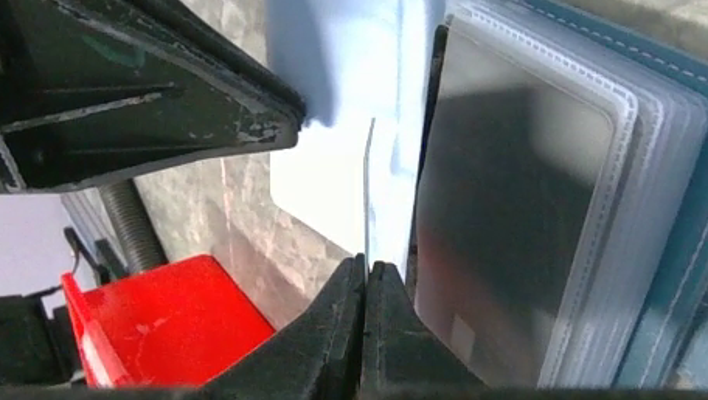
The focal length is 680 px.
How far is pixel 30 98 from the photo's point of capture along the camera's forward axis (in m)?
0.192

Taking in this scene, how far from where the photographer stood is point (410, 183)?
18.8 cm

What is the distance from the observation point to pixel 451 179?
159 mm

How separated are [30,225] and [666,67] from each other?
86.0cm

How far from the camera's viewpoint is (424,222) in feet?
0.569

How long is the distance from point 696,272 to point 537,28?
0.056 metres

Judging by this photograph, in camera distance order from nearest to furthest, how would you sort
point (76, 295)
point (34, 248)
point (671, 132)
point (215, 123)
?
point (671, 132) → point (215, 123) → point (76, 295) → point (34, 248)

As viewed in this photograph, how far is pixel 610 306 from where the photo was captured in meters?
0.129

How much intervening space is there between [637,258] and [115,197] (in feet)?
1.464

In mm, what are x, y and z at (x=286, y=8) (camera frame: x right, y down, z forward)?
(-20, -58, 204)

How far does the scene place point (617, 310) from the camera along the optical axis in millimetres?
130

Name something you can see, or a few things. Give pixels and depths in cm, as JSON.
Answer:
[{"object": "blue card holder", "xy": [685, 175], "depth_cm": 11.5}]

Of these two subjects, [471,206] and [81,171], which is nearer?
[471,206]

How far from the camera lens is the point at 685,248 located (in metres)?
0.122

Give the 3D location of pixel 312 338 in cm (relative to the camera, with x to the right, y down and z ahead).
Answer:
(-0.6, 2.0, 9.7)

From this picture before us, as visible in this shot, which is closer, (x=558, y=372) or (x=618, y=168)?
(x=618, y=168)

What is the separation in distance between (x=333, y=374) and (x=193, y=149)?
0.138 m

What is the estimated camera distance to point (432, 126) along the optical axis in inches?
6.34
